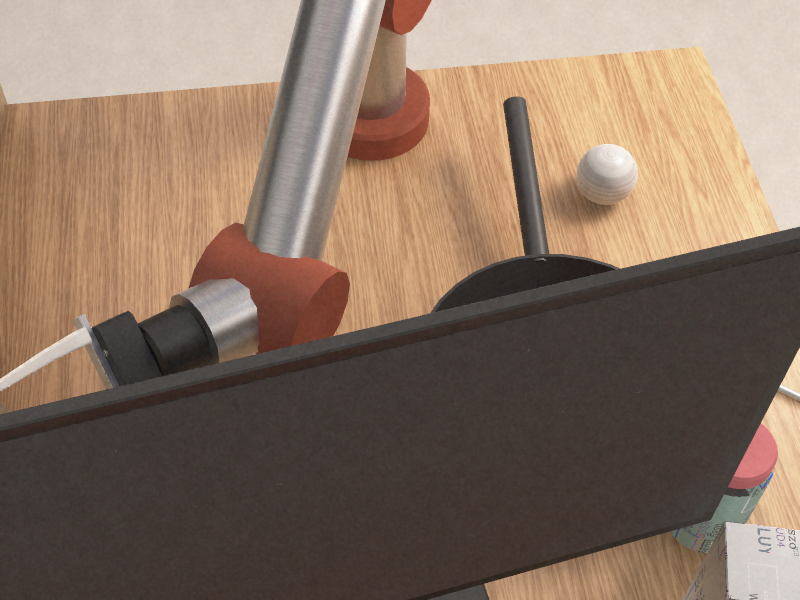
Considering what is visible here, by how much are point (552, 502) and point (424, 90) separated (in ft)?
1.83

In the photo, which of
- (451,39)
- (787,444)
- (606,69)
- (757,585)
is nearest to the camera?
(757,585)

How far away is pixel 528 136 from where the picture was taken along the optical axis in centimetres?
108.1

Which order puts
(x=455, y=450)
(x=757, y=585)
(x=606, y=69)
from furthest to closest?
(x=606, y=69) → (x=757, y=585) → (x=455, y=450)

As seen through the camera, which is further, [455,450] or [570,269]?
[570,269]

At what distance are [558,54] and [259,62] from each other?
58.4 cm

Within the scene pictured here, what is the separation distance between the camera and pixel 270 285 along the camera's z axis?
2.894 ft

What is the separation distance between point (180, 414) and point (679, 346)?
25.5cm

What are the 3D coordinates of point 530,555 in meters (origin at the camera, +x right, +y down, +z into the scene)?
(0.085, 0.167, 0.770)

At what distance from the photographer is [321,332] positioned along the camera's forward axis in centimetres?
92.4

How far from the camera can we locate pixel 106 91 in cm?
223.4

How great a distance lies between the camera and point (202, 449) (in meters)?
0.55

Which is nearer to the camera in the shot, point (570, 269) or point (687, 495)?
point (687, 495)

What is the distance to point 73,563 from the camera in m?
0.60

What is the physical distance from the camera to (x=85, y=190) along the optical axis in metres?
1.12

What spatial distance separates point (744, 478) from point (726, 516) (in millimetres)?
51

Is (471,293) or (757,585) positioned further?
(471,293)

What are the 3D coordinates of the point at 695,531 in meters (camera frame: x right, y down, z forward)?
(0.221, 0.173, 0.884)

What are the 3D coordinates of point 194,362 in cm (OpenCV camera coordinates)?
(-15.1, 4.6, 86.6)

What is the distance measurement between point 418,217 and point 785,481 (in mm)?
401

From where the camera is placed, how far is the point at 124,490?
0.56 metres

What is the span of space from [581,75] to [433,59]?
3.635 feet

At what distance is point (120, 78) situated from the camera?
2256 mm
